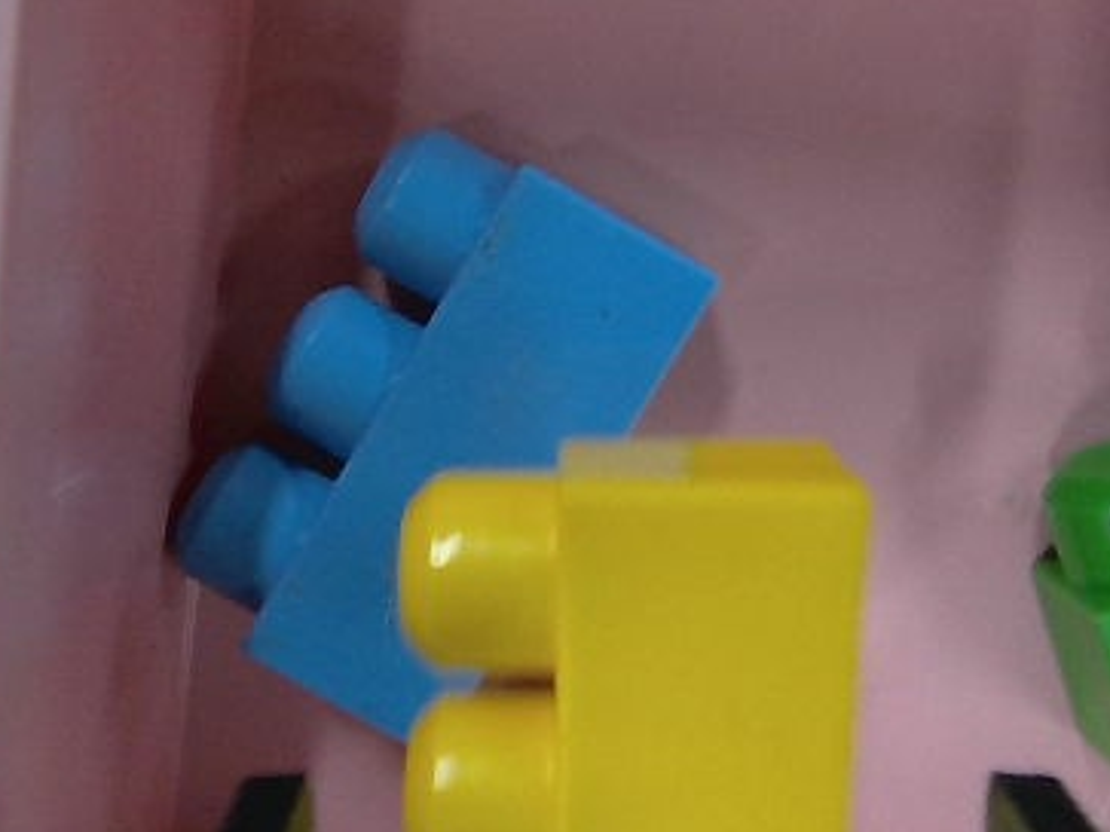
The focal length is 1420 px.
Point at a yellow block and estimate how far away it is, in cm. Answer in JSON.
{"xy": [652, 594], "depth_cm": 16.7}
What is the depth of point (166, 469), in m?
0.244
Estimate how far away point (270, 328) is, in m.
0.265
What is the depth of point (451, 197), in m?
0.237
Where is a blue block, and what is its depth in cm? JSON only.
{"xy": [564, 319], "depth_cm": 23.5}
